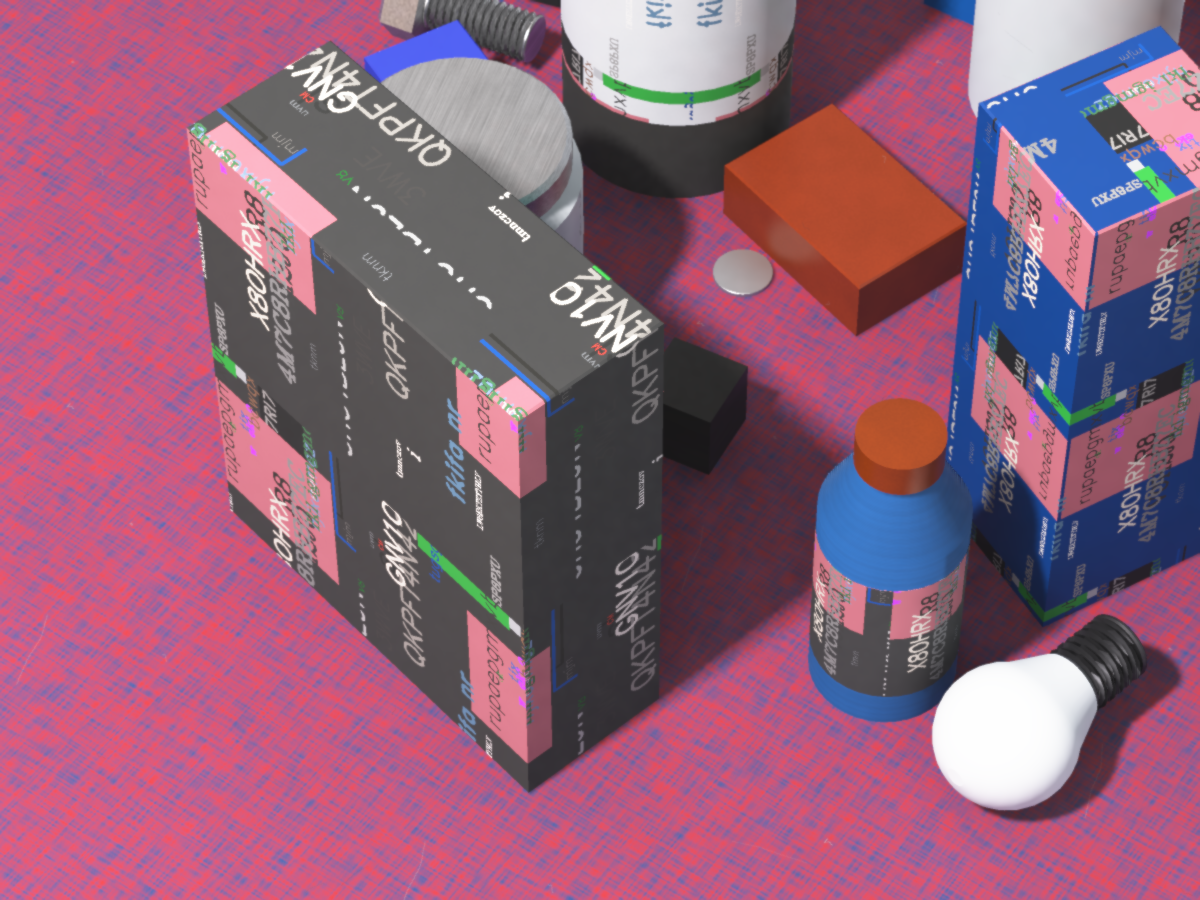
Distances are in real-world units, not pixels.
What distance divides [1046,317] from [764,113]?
9.73 inches

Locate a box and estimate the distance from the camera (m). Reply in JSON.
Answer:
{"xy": [1083, 327], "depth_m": 1.328}

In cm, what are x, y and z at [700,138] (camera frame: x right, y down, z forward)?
(3.8, -11.6, 155.7)

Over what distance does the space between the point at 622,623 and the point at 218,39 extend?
37.1 cm

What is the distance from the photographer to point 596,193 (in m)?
1.583

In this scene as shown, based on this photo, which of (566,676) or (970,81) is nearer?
(566,676)

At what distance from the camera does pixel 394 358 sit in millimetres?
1302

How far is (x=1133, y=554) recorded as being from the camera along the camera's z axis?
1.448 meters

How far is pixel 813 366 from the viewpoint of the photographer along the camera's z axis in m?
1.528

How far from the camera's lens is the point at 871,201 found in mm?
1542

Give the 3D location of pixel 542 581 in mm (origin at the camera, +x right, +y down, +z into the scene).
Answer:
(-18, 42, 1326)

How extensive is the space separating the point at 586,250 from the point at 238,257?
0.237 meters

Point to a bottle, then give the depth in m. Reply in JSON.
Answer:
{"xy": [890, 567], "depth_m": 1.360}

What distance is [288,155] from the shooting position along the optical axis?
52.12 inches

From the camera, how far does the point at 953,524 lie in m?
1.363

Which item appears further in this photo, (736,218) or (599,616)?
(736,218)

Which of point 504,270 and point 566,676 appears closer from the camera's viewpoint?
point 504,270

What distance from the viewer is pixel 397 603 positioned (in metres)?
1.409

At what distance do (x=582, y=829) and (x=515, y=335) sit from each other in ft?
0.673
